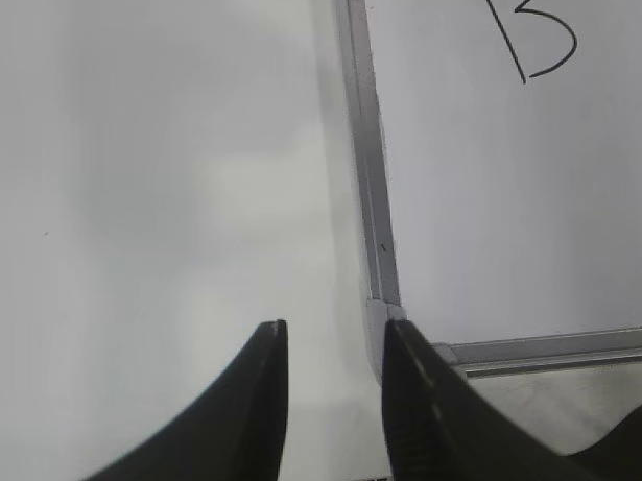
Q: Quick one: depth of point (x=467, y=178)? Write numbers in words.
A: Thirty centimetres.
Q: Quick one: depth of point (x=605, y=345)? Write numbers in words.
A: Twenty-nine centimetres.
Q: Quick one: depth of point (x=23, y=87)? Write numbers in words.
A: Thirty-one centimetres.
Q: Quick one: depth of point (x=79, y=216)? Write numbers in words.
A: Thirty centimetres.
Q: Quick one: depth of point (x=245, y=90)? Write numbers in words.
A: Thirty-one centimetres.
